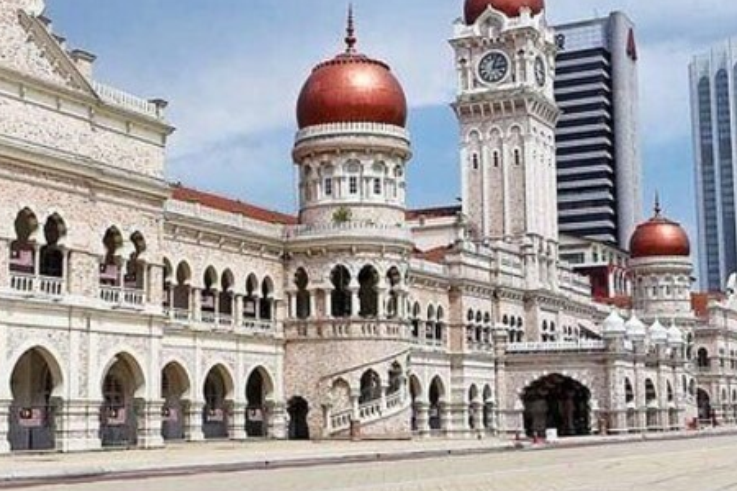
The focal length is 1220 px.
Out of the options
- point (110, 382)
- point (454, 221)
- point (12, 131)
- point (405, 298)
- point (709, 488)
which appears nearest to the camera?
point (709, 488)

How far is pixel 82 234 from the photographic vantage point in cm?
3731

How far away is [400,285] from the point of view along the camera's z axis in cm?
5102

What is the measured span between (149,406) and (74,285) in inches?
213

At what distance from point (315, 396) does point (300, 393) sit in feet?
2.21

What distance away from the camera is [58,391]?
118ft

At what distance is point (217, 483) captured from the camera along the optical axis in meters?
24.1

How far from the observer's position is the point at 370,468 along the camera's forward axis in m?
30.7

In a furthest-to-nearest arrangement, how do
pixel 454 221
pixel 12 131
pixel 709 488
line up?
pixel 454 221 > pixel 12 131 > pixel 709 488

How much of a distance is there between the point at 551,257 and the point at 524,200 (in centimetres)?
390

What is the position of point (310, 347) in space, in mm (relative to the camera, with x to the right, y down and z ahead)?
(-2408, 4220, 50547)

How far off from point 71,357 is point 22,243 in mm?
3765

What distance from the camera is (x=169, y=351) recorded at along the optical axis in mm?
43840

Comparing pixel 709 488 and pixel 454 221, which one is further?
pixel 454 221

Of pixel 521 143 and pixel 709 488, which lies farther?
pixel 521 143

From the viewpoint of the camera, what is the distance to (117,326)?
38430mm

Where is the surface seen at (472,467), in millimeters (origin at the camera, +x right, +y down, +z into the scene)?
(2599, 5599, 31411)

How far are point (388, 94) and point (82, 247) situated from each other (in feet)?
63.5

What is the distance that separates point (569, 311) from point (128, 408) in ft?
137

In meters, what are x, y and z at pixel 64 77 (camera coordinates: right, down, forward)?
(-9.38, -5.19, 37.08)

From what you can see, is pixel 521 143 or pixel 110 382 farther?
pixel 521 143

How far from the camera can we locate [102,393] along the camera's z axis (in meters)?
39.3

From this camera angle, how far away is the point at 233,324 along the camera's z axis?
157ft
